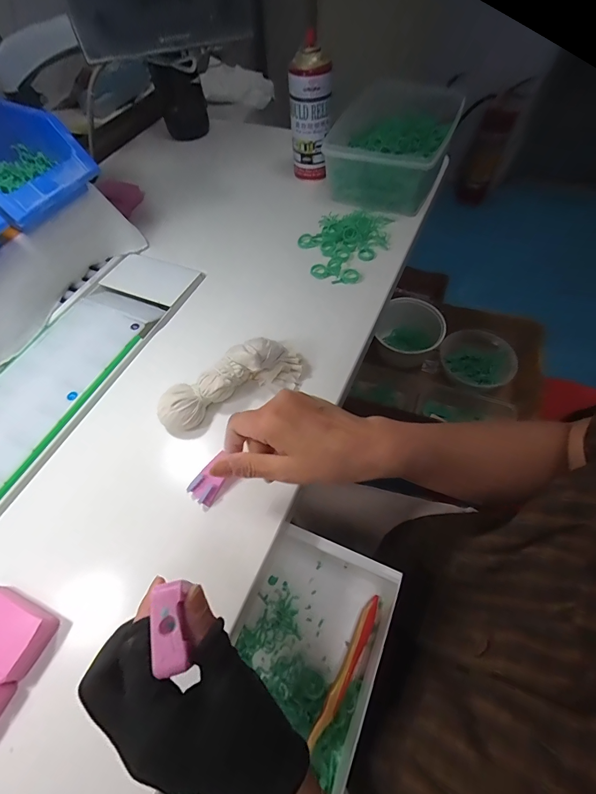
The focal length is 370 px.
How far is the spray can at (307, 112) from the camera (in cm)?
58.6
